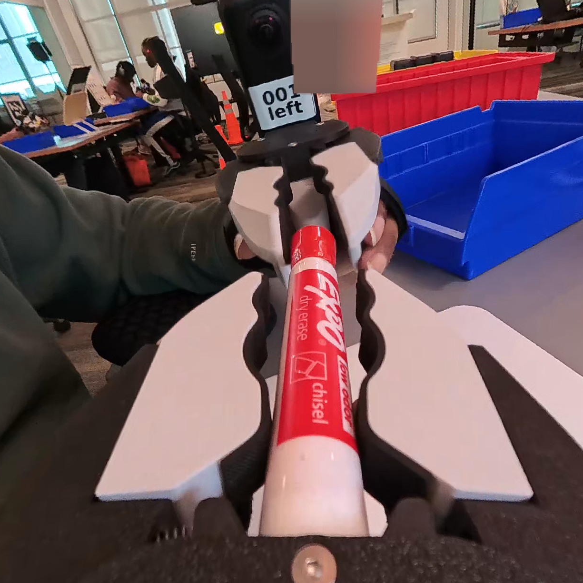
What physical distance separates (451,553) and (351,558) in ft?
0.044

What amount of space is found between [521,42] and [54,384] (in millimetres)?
4215

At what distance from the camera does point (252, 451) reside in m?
0.070

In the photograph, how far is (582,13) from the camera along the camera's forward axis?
256.7 cm

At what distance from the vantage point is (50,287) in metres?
0.379

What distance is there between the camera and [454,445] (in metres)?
0.067

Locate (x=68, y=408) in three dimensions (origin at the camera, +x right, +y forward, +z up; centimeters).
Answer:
(-19.0, 33.9, -10.2)

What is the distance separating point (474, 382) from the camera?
8.0 cm

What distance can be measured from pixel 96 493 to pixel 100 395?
2.3 centimetres

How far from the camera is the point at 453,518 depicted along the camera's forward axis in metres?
0.060

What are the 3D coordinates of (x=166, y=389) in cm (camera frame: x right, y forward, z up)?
(-2.6, 8.3, -2.1)

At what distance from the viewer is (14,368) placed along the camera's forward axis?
0.291 metres

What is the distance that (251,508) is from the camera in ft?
0.693
